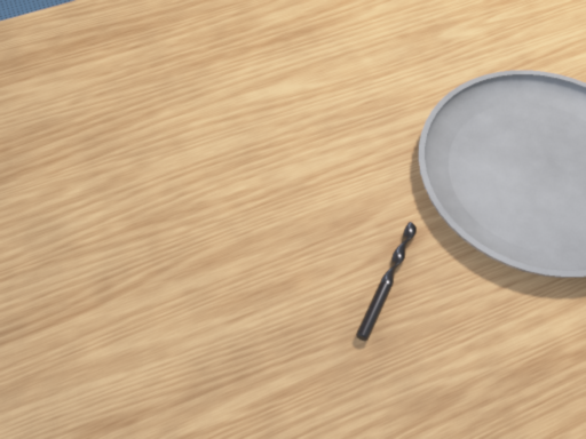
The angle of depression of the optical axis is 59 deg.
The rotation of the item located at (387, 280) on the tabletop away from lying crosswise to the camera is 64 deg.
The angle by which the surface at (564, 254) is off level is 10 deg.
